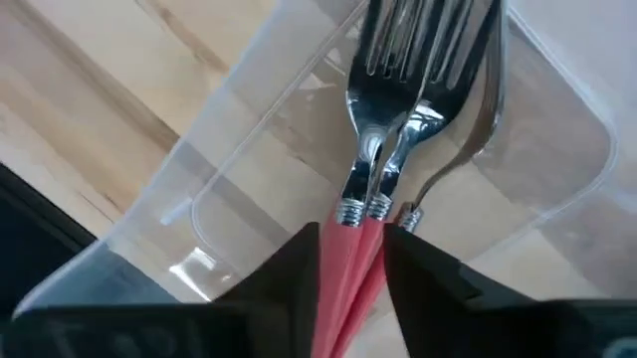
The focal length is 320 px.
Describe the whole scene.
A camera looks down at a translucent plastic container on a light wooden surface. Metal forks with coloured handles lie together inside it. The dark fingers of a gripper reach in from the bottom of the view.
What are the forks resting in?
The forks are in a clear plastic container.
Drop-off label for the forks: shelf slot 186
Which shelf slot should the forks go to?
Slot 186
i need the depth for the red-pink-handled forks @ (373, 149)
The camera sees the red-pink-handled forks @ (373, 149) at a depth of 12.0cm.
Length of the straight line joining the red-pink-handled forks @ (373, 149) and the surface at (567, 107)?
Measured point to point, the red-pink-handled forks @ (373, 149) and the surface at (567, 107) are 7.8cm apart.
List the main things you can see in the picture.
Forks, a clear plastic container, a wooden surface, dark gripper fingers
